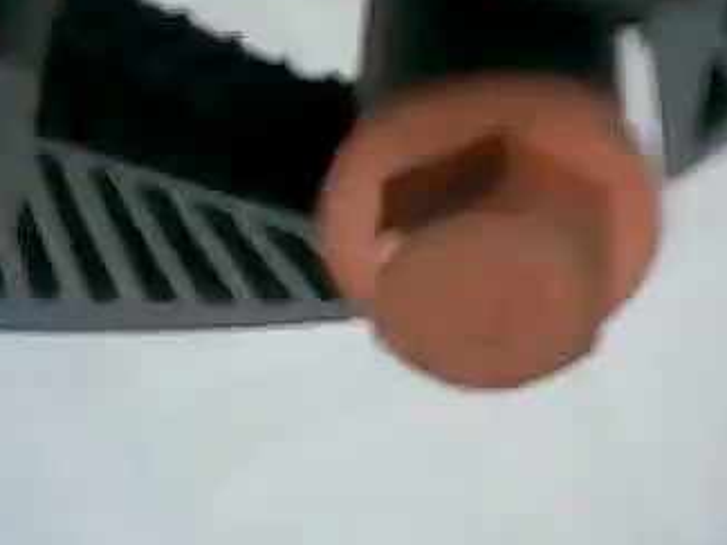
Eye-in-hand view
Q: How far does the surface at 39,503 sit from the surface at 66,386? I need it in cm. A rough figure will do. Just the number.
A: 3
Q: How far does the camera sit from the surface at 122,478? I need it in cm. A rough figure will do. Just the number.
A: 25
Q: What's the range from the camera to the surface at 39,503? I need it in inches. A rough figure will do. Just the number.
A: 9
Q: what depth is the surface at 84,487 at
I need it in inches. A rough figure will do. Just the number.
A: 10
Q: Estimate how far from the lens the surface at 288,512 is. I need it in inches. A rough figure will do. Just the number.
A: 10
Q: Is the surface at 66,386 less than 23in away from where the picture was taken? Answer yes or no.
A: Yes
